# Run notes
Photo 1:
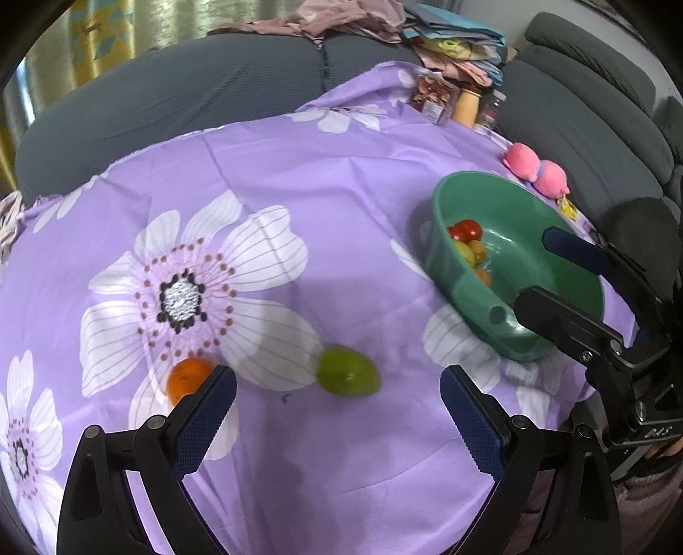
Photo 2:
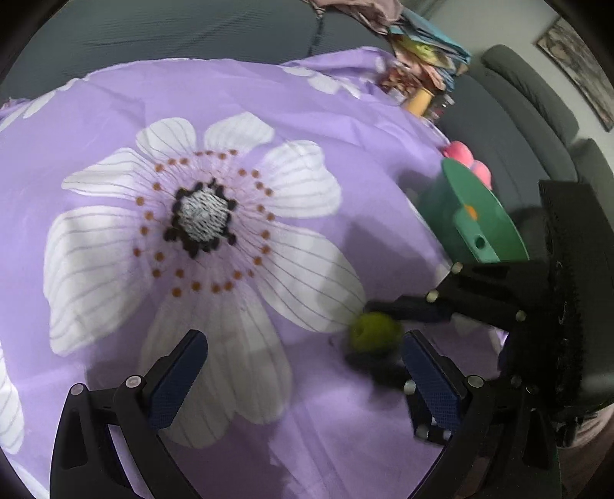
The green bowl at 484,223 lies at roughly 29.8 centimeters from the camera.
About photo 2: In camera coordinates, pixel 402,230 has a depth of 20.4 centimeters.
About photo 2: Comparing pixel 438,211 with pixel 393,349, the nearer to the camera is pixel 393,349.
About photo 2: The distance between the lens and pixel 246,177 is 15.8 centimeters.
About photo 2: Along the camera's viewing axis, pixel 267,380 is 12.3 centimeters out.
